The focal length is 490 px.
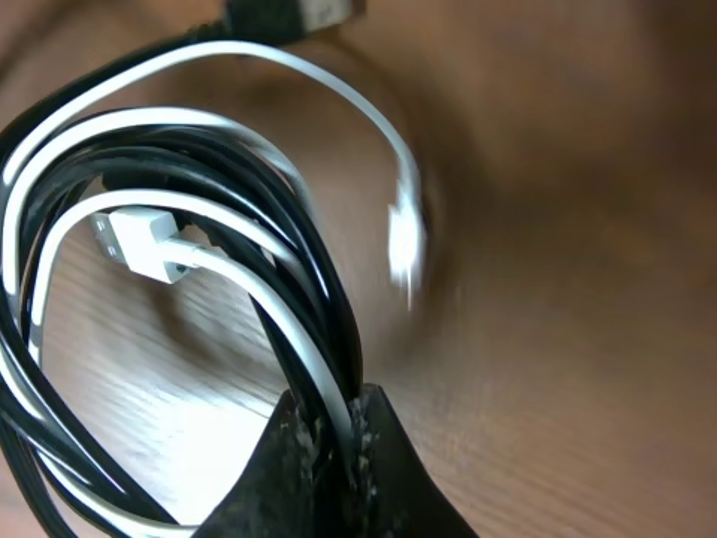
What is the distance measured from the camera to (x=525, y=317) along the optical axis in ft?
0.47

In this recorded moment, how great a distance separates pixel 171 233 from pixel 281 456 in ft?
0.18

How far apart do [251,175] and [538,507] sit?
0.13m

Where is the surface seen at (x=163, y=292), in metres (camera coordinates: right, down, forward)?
(-0.063, 0.008, 0.153)

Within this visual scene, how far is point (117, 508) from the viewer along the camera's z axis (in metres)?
0.11

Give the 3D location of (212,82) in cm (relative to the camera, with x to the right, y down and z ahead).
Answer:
(-4.4, -5.6, 14.2)

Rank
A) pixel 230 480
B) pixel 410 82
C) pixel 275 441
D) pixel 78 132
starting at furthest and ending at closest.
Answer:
pixel 230 480
pixel 410 82
pixel 78 132
pixel 275 441

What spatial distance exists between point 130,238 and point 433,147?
0.08 meters

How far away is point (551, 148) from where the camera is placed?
0.14 metres

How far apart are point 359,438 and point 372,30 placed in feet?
0.36

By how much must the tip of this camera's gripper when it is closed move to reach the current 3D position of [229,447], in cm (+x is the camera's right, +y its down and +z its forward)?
(-3.6, 2.6, 6.5)

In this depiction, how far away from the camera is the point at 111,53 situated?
14.4cm

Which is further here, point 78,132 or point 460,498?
point 460,498

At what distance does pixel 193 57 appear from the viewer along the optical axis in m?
0.14

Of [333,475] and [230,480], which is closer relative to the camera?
[333,475]

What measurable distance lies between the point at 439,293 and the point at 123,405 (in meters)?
0.11

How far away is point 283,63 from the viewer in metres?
0.14

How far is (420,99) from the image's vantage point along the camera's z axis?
137 millimetres

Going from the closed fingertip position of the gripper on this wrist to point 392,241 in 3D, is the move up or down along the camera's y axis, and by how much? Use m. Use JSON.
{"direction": "up", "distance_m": 0.043}

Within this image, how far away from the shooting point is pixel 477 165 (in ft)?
0.46

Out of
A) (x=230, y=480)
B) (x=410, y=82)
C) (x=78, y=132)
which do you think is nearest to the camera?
(x=78, y=132)

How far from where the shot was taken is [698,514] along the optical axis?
0.15 metres

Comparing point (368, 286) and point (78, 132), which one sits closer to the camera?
point (78, 132)

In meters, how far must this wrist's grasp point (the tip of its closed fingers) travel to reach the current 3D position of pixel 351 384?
0.01

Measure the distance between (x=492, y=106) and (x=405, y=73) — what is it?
0.03 m

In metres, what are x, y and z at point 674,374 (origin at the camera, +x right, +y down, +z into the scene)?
(0.088, 0.030, 0.142)

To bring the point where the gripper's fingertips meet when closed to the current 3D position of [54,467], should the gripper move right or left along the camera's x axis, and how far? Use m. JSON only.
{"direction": "left", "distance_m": 0.067}
